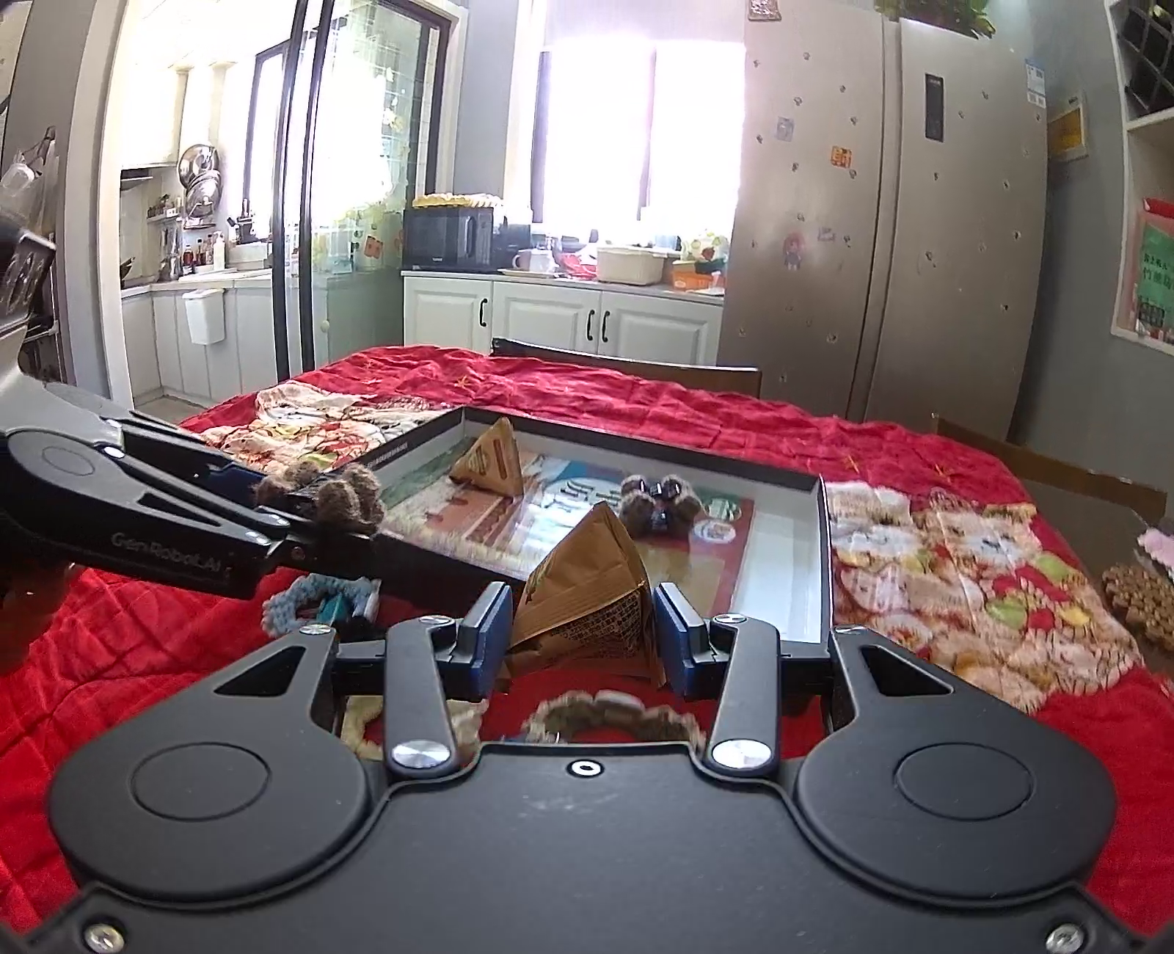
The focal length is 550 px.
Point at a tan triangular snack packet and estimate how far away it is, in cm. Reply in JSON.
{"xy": [491, 465], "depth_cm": 40.4}
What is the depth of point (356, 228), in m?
2.00
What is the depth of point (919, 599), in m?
0.31
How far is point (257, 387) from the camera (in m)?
2.48
